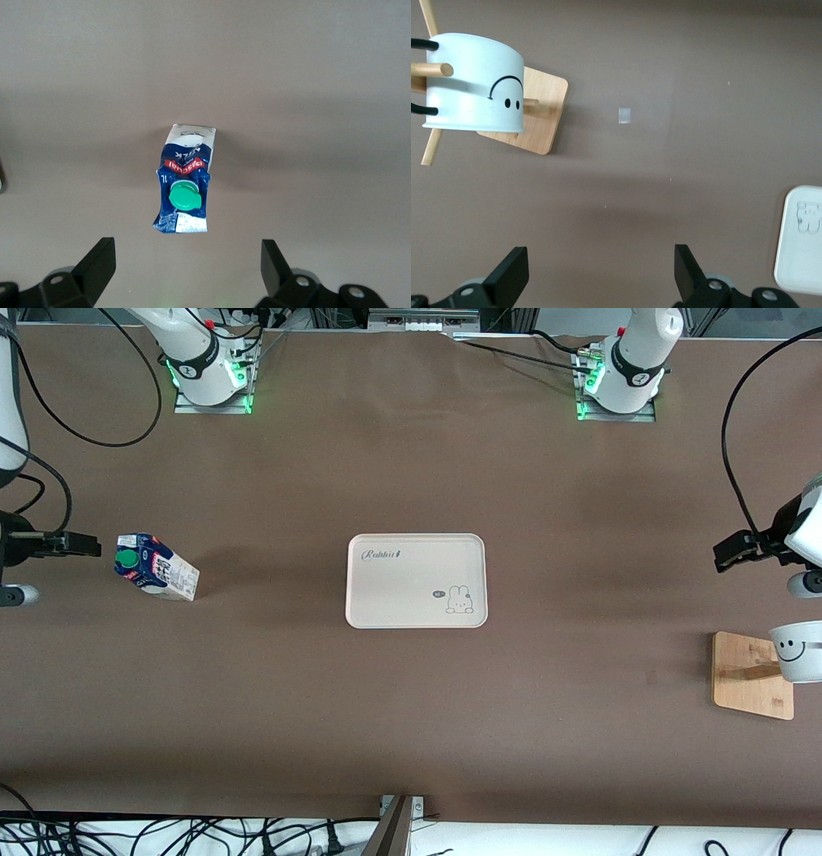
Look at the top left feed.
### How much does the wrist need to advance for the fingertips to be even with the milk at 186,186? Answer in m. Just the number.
0.104

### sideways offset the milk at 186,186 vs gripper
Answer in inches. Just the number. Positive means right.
-0.4

